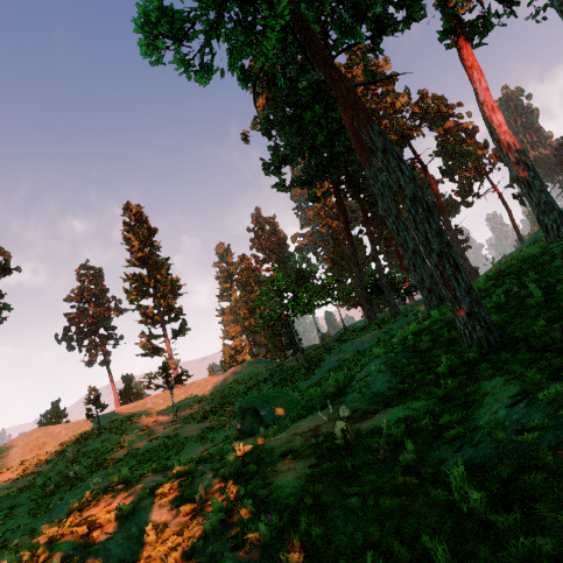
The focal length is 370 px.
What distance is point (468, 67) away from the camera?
18045 mm

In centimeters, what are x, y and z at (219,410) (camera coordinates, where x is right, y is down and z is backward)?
(-421, 898, -2674)

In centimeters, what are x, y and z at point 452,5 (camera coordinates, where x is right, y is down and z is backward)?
(839, -1349, -1720)

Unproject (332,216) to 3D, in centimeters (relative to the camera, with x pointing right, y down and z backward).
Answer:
(952, -1195, -6693)

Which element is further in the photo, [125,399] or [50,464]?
[125,399]

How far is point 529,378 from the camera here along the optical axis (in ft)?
16.6

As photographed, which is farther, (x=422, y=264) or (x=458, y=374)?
(x=422, y=264)

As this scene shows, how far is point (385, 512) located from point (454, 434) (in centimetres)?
148

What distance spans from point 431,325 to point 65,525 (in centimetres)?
1090

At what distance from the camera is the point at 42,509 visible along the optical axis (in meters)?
19.0

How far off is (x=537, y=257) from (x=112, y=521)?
14.1m

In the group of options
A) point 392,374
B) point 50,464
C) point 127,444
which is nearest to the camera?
point 392,374

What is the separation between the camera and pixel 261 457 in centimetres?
830

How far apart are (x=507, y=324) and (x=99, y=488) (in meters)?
11.5

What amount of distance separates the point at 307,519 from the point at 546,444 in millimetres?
3297

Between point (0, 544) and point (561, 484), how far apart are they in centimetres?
2219

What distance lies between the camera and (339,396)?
418 inches

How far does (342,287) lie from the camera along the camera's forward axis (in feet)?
207

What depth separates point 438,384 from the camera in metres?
7.62

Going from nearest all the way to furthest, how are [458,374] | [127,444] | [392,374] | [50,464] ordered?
[458,374] → [392,374] → [127,444] → [50,464]

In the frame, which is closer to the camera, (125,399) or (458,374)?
(458,374)

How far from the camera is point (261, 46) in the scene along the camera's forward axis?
8.95 m

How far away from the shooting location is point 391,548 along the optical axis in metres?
4.36
